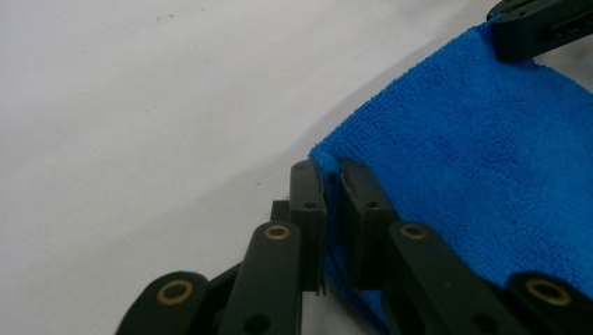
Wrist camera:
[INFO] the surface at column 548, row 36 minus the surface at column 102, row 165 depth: 2.2 cm.
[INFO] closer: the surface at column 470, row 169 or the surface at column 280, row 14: The surface at column 470, row 169.
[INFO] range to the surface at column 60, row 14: 12.9 cm.
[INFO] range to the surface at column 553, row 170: 11.2 cm.
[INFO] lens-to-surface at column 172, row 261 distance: 9.5 cm.
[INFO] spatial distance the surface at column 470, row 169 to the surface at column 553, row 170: 3.5 cm.
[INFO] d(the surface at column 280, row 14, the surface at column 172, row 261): 12.5 cm.
